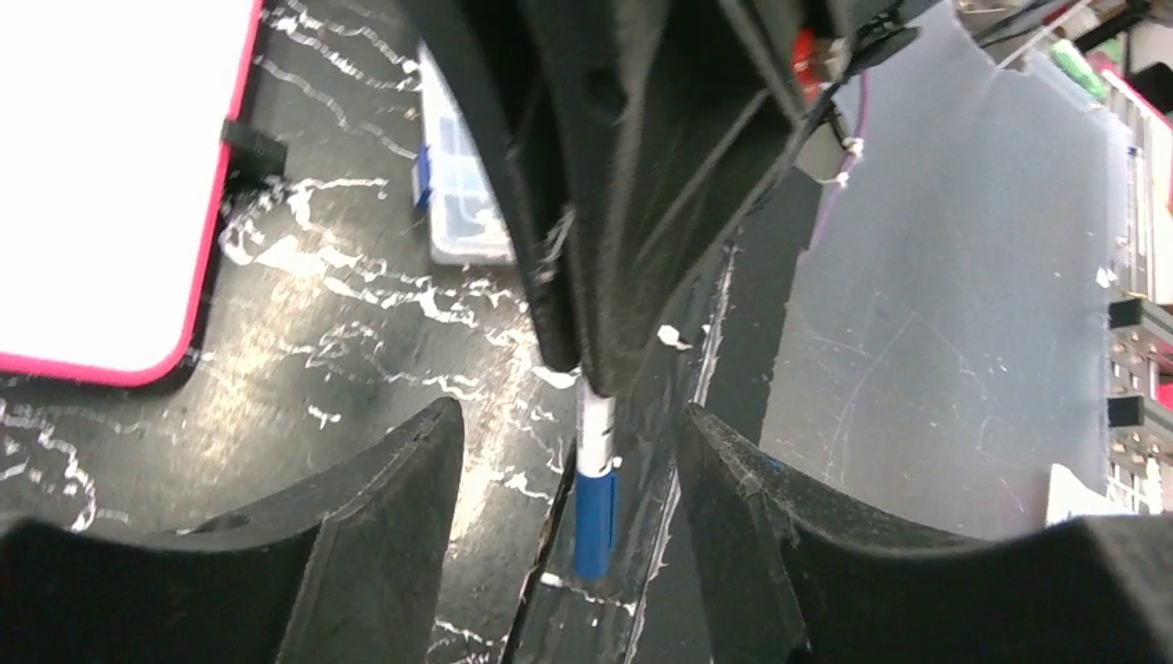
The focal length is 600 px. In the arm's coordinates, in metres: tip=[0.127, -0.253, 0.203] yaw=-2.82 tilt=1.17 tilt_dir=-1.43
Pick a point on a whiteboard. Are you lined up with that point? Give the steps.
Whiteboard: at (123, 69)
Where the gripper would land if it went straight down: (427, 453)
Gap right in the image ≈ -0.157 m
Gap up in the image ≈ 0.169 m
Image right, in the arm's axes = (cos(yaw), sin(yaw)) = (cos(-2.82), sin(-2.82)) = (-0.949, -0.316)
Image up, in the arm's axes = (-sin(yaw), cos(yaw)) = (0.316, -0.949)
Move = gap right × image right + gap up × image up = -0.157 × (-0.949, -0.316) + 0.169 × (0.316, -0.949) = (0.202, -0.111) m
Target = tip + move = (0.127, -0.253) + (0.202, -0.111) = (0.329, -0.364) m
Distance to move = √(0.202² + (-0.111)²) = 0.230 m
Lined up (within 0.02 m)? 0.230 ≥ 0.02, so no
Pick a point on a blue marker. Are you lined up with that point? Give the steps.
Blue marker: at (596, 483)
Where the gripper would land if it went straight down: (427, 453)
Gap right in the image ≈ 0.021 m
Gap up in the image ≈ -0.017 m
Image right, in the arm's axes = (cos(yaw), sin(yaw)) = (cos(-2.82), sin(-2.82)) = (-0.949, -0.316)
Image up, in the arm's axes = (-sin(yaw), cos(yaw)) = (0.316, -0.949)
Move = gap right × image right + gap up × image up = 0.021 × (-0.949, -0.316) + (-0.017) × (0.316, -0.949) = (-0.025, 0.009) m
Target = tip + move = (0.127, -0.253) + (-0.025, 0.009) = (0.102, -0.244) m
Distance to move = √((-0.025)² + 0.009²) = 0.027 m
Lined up (within 0.02 m)? 0.027 ≥ 0.02, so no
